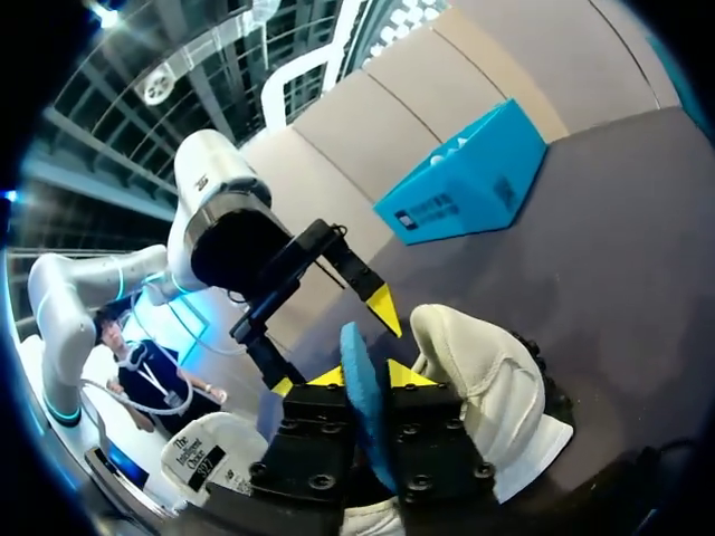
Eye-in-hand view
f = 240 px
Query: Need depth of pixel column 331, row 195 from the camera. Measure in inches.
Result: Its depth is about 66.0 inches.
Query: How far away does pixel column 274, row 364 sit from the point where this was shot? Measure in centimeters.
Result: Somewhere near 16.7 centimeters.
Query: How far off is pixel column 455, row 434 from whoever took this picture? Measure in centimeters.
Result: About 6.1 centimeters from the camera.
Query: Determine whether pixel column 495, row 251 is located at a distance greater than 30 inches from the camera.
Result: No.
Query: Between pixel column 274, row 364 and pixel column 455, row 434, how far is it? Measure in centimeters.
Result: Somewhere around 15.1 centimeters.
